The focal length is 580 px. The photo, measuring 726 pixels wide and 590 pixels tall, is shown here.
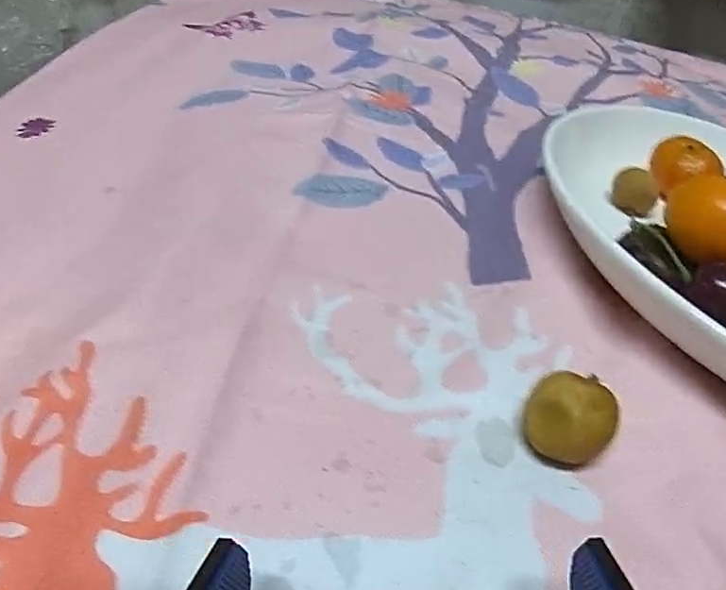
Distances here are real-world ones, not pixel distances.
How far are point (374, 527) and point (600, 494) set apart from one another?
0.068 metres

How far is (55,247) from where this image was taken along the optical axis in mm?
223

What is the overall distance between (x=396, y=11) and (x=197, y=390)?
447 millimetres

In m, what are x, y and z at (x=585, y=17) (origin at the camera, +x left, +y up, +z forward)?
(-0.380, 0.518, 0.911)

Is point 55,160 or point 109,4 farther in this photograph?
point 109,4

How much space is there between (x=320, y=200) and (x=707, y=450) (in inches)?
7.34

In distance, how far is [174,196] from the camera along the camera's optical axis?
0.253m

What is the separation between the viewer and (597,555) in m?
0.095

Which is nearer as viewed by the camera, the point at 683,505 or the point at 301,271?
the point at 683,505

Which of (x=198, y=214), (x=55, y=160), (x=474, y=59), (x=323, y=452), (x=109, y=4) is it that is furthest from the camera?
(x=109, y=4)

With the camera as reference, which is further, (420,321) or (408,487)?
(420,321)

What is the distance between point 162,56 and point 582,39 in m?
0.368

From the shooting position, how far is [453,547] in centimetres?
14.0

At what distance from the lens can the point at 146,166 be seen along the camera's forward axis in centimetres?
27.4

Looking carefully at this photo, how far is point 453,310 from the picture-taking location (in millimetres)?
210

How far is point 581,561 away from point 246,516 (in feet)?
0.280

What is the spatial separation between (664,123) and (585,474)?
260 mm

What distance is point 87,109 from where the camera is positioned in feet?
1.085

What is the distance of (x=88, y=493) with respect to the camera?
140 mm

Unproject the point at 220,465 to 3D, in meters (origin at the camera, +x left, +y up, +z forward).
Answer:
(0.040, -0.046, 0.152)

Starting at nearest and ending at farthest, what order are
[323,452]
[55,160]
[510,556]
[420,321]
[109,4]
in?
[510,556] → [323,452] → [420,321] → [55,160] → [109,4]

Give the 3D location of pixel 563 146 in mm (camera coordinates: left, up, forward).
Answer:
(-94, 75, 265)

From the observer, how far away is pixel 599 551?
9.6 centimetres
